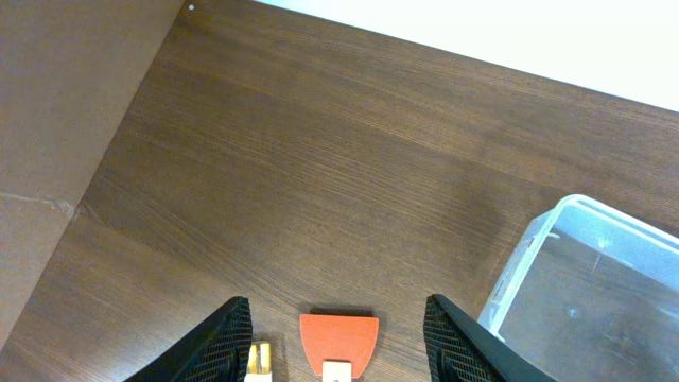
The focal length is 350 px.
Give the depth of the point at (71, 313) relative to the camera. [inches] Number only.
19.6
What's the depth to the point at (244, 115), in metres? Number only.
0.529
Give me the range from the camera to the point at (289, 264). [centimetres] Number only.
46.7
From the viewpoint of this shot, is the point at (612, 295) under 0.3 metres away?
Nope.
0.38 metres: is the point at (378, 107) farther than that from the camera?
Yep.
